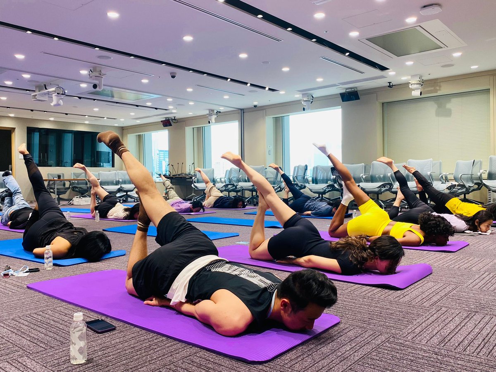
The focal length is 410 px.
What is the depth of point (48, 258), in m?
3.262
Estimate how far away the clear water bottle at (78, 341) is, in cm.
160.1
